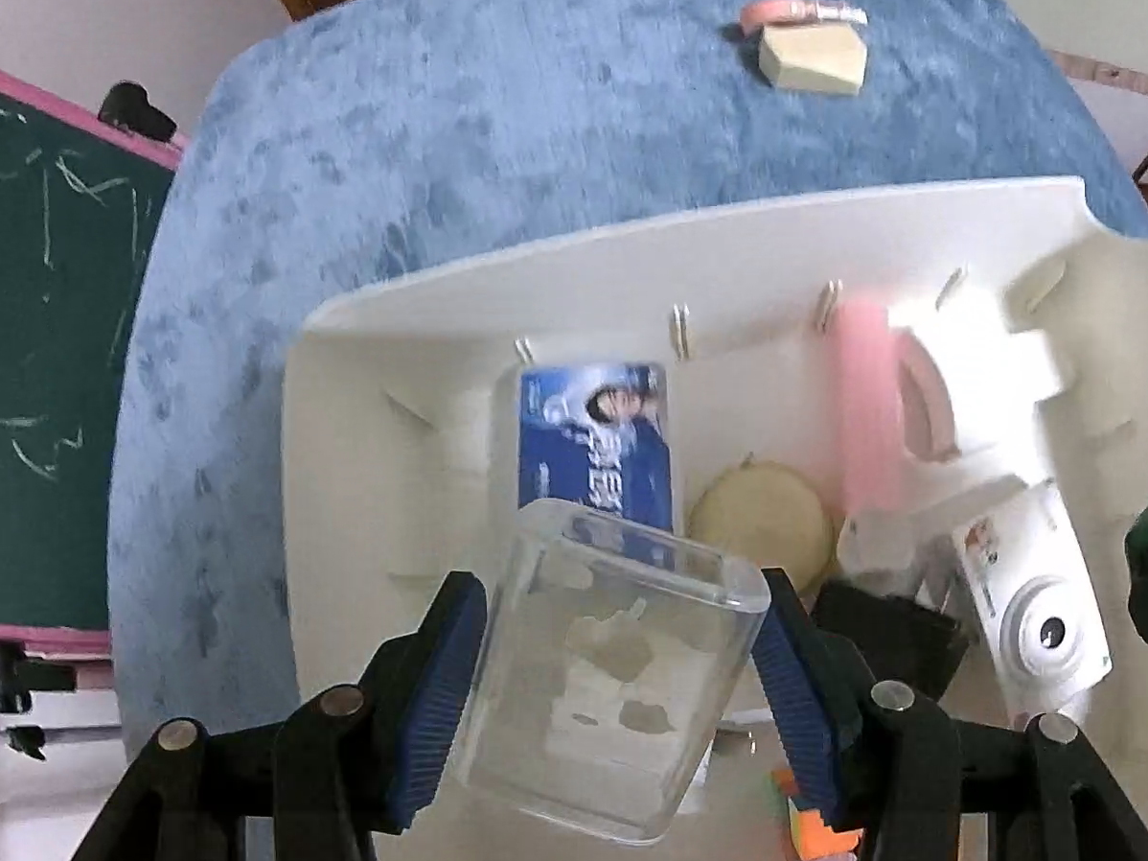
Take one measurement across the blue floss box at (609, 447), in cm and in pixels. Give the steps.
True size ≈ 4.9 cm
Edge pixels: (519, 447), (668, 447)
Apparent size = 668 − 519 = 149 px
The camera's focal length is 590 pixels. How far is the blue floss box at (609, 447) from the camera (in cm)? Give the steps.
Depth = focal length × true size / apparent size = 590 × 4.9 / 149 = 19.4 cm
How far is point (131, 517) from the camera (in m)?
0.25
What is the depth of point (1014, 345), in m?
0.19
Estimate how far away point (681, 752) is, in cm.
10.6
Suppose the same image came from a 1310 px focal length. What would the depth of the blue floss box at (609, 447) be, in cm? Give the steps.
Depth = focal length × true size / apparent size = 1310 × 4.9 / 149 = 43.1 cm
